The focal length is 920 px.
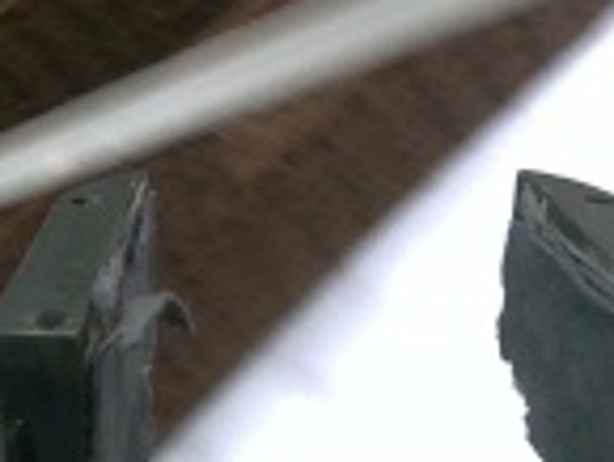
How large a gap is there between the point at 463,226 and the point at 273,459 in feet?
0.392

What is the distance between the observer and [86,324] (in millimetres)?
73

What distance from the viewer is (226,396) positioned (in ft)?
1.247

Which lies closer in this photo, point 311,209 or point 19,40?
point 311,209

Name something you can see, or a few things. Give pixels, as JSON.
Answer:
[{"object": "hanger", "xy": [311, 44]}]

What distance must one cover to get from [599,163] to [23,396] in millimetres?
323

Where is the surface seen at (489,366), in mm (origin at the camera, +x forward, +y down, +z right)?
(324, 46, 62)

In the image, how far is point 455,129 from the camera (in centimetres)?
39.8

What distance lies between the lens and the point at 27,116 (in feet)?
1.813

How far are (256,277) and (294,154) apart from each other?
5.2cm

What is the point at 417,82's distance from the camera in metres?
0.378

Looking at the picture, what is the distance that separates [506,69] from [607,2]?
0.062m

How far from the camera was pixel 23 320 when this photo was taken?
0.072 metres

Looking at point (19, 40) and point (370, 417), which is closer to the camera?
point (370, 417)

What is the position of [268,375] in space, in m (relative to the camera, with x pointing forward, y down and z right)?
(0.375, 0.058, -0.016)

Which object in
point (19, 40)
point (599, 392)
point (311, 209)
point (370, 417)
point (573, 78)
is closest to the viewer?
point (599, 392)

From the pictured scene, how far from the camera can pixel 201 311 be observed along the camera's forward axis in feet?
1.190

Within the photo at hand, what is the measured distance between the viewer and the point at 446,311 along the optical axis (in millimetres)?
351
